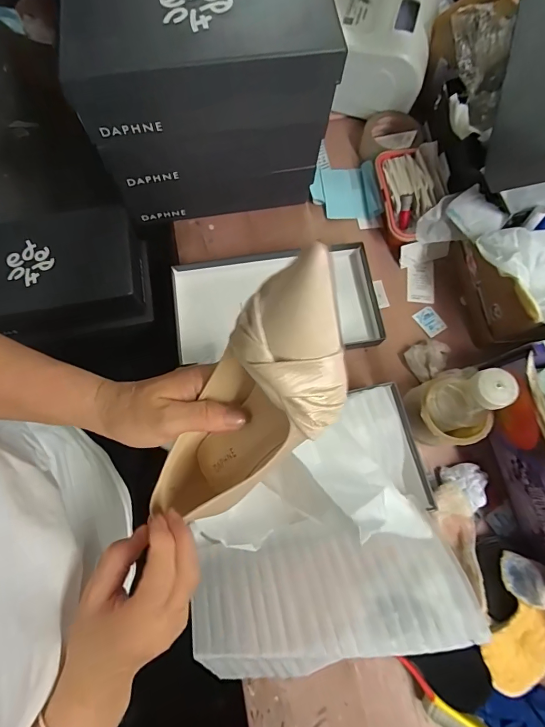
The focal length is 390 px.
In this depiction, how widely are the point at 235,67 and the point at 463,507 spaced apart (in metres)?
0.58

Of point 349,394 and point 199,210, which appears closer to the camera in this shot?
point 349,394

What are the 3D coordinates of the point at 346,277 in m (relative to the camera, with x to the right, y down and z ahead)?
(0.117, -0.139, 0.624)

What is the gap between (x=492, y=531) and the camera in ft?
1.79

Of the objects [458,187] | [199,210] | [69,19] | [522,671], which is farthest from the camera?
[199,210]

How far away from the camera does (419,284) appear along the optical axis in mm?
636

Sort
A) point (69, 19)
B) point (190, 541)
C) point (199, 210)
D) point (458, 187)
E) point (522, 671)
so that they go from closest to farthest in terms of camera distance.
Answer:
1. point (190, 541)
2. point (69, 19)
3. point (522, 671)
4. point (458, 187)
5. point (199, 210)

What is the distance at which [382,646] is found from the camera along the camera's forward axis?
38.4 centimetres

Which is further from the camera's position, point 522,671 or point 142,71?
point 522,671

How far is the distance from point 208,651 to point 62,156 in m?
1.69

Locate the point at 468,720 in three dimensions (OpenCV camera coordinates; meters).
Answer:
(0.216, 0.394, 0.473)

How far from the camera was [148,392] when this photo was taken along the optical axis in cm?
27.4

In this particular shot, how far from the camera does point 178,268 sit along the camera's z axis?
23.32 inches

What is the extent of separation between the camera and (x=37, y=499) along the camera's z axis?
290 millimetres

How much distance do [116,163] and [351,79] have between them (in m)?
0.41

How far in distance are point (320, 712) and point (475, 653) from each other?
198 mm

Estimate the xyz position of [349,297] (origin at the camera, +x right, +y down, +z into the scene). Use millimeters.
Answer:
(120, -106, 616)

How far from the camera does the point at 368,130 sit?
677mm

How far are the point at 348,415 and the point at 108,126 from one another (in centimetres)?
45.0

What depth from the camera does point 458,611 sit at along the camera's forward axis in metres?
0.40

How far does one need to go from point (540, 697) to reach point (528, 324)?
43.6 cm

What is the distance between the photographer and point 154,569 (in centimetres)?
25.8
